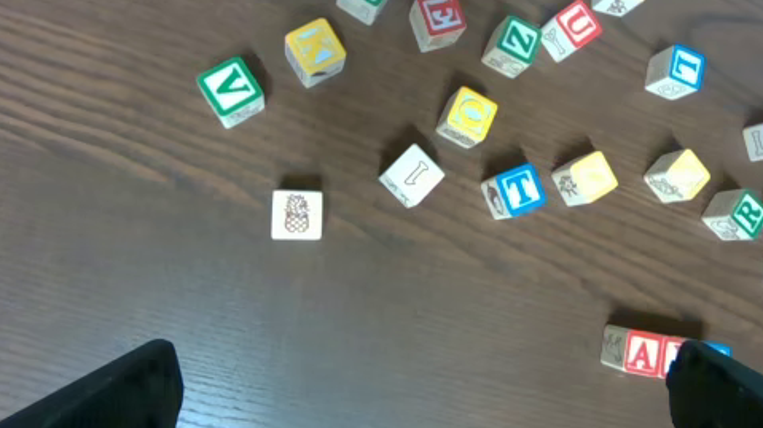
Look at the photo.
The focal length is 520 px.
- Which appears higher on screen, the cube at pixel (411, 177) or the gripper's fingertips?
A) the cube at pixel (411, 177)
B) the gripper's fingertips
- A)
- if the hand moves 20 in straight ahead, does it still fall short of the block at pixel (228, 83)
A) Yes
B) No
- B)
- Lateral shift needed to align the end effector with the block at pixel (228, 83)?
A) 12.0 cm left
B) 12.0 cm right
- A)
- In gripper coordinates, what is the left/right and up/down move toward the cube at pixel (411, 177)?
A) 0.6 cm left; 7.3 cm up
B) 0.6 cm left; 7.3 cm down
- B)
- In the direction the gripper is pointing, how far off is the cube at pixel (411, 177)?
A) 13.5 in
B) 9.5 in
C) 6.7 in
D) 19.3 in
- B)
